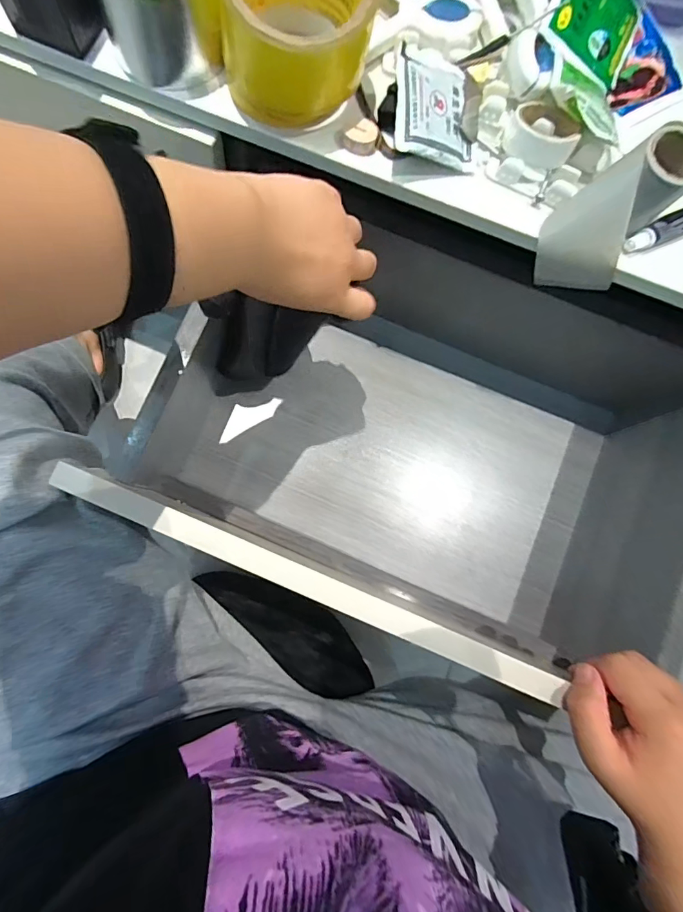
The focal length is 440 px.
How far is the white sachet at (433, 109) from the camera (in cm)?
29.9
